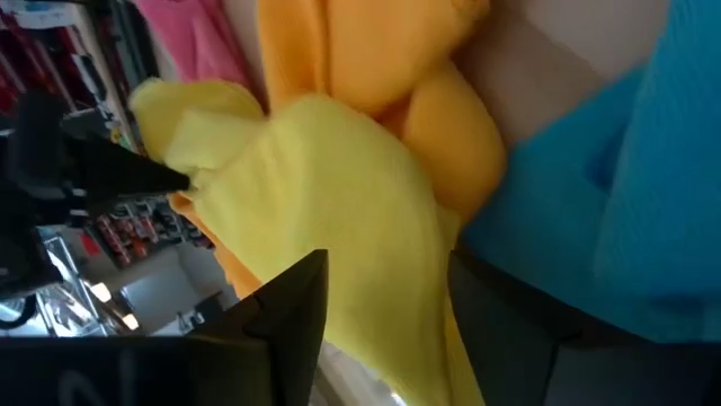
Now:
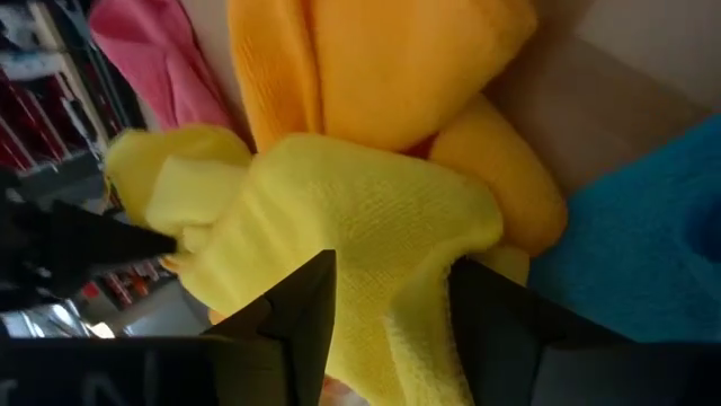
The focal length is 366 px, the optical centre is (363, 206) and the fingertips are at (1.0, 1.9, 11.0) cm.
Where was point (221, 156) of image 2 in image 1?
[234, 109]
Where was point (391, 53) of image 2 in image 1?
[389, 21]
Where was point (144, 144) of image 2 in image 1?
[167, 92]
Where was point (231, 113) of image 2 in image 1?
[246, 72]
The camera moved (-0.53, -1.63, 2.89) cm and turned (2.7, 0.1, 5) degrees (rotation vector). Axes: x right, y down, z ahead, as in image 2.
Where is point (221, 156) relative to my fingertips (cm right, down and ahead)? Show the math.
Match in image 1: (234, 109)
Lens distortion: small
Corrected for the turn = (234, 109) rotated by (-2.7, -0.1, -5) degrees = (228, 139)
Shift in y = 139 − 156 = -17 px
Pixels from centre = 139 − 206 = -67 px
Depth = (focal length × move down − pixels from centre × move ahead) ÷ shift = (366 × (-1.63) − (-67) × 2.89) ÷ (-17) = (-596.58 − (-193.63)) ÷ (-17) = -402.95 ÷ (-17) = 23.7 cm
Right of the camera = (x − centre x) × depth ÷ focal length = (221 − 363) × 23.7 ÷ 366 = -9.2 cm
Down from the camera = (y − centre y) × depth ÷ focal length = (156 − 206) × 23.7 ÷ 366 = -3.2 cm
From the fingertips = (right, down, depth) − fingertips = (-9.2, -3.2, 23.7) − (1.0, 1.9, 11.0) = (-10.2, -5.1, 12.7) cm
Between the fingers? no
